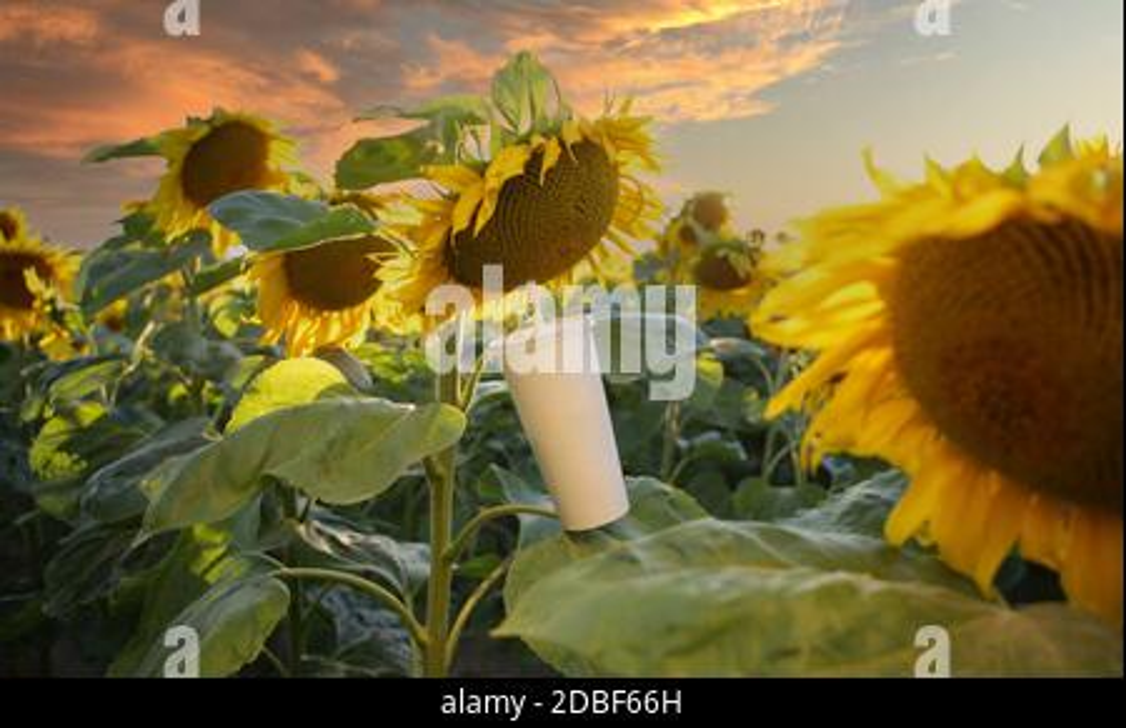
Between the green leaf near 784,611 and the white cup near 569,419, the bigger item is the green leaf.
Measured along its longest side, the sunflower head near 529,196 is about 0.26 metres.
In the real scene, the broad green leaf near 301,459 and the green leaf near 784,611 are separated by 0.49 metres, point to point.
